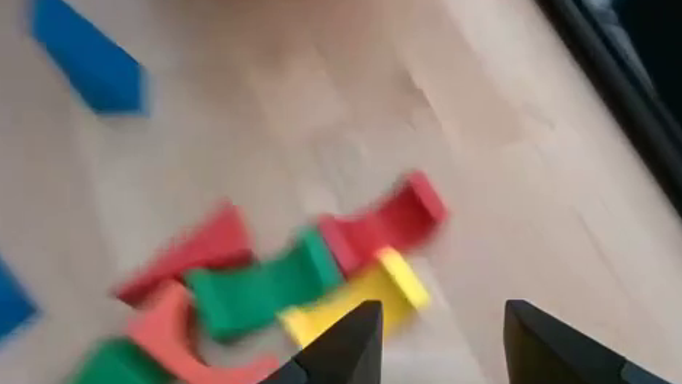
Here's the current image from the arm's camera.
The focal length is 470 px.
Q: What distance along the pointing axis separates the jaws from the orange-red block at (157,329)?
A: 6.9 centimeters in the pointing direction.
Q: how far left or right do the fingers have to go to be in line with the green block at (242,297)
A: Just about 8.0 centimeters to the left.
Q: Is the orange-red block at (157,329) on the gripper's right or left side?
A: Left, as far as I can tell.
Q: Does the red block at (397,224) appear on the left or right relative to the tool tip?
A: Pretty sure it's left.
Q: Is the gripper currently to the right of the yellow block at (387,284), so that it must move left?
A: yes
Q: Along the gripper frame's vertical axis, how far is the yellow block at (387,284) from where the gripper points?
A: The up/down offset of the yellow block at (387,284) from the tool axis, in the gripper's own frame, is 4.1 centimeters down.
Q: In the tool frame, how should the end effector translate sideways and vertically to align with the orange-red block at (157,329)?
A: The gripper should go 10.9 centimeters to the left and 4.7 centimeters down.
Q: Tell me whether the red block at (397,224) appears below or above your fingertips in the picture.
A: In the picture, the red block at (397,224) is above the fingertips.
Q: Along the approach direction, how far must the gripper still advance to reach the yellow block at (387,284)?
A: It's 9.9 centimeters.
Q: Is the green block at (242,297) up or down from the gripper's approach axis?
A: In the gripper frame, the vertical direction toward the green block at (242,297) is down.
